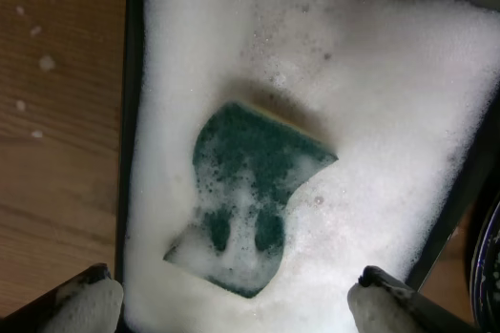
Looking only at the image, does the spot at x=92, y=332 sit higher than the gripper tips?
No.
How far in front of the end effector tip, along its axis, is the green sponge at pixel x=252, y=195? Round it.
10 centimetres along the approach axis.
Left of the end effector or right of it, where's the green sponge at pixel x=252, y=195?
Right, that's it.
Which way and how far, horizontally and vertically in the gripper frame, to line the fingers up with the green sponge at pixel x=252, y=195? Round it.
It's 1 centimetre right and 3 centimetres down.
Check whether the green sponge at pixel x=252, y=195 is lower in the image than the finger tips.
No.
